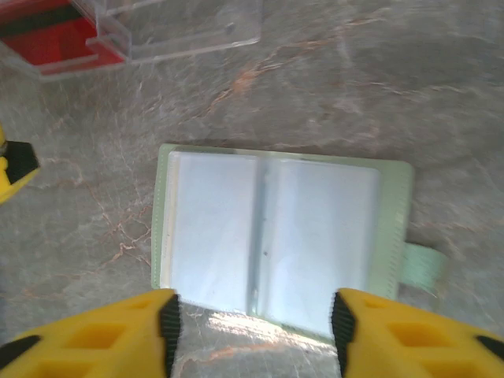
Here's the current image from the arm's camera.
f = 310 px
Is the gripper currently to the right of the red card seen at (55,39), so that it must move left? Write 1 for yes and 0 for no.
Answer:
1
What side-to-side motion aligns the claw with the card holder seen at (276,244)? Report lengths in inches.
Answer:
right 0.5
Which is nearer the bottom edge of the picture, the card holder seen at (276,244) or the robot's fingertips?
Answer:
the robot's fingertips
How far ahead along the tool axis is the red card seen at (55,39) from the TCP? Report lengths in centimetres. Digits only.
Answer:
16.5
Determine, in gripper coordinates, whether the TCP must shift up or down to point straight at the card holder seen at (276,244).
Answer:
down
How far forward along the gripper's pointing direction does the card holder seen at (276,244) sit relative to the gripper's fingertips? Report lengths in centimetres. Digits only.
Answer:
8.1
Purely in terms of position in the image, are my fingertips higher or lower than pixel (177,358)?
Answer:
higher
